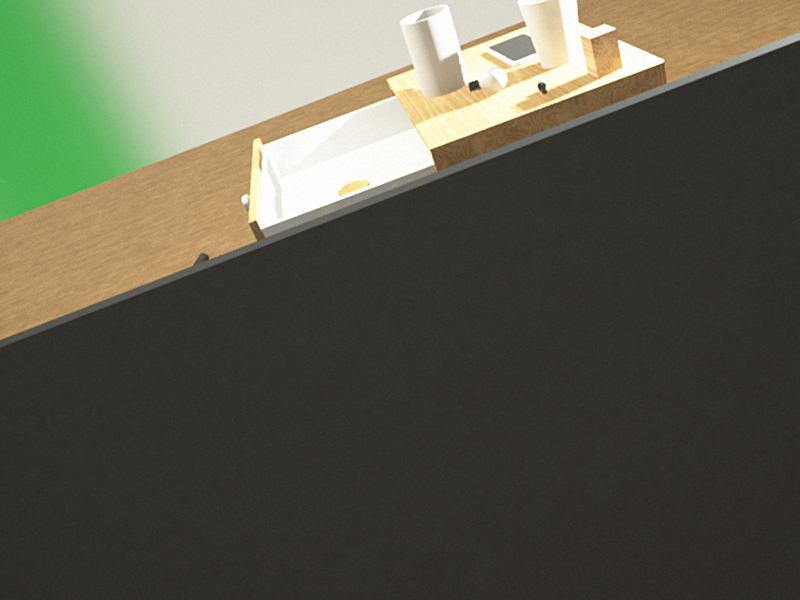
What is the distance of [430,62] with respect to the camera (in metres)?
1.17

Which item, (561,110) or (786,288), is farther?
(561,110)

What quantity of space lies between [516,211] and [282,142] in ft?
2.16

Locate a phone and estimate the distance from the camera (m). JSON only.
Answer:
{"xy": [515, 50], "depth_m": 1.244}

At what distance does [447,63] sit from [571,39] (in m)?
0.18

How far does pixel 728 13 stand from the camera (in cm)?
442.4

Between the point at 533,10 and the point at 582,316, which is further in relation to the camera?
the point at 533,10

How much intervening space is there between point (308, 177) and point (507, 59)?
392 millimetres

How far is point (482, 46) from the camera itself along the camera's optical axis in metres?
1.36

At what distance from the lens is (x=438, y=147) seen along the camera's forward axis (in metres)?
1.01

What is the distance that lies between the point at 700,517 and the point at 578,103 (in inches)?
23.77

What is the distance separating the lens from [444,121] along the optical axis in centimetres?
108.9

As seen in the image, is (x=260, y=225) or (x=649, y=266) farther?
(x=260, y=225)

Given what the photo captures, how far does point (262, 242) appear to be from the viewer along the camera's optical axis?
32.23 inches

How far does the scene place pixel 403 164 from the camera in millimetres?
1266

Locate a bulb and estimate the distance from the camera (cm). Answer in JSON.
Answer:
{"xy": [489, 80], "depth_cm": 110.4}

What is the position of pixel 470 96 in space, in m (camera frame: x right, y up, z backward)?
(0.103, 0.298, -1.147)

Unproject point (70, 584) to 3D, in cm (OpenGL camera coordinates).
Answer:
(-40.7, -35.1, -96.6)

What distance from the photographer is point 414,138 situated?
4.449 feet
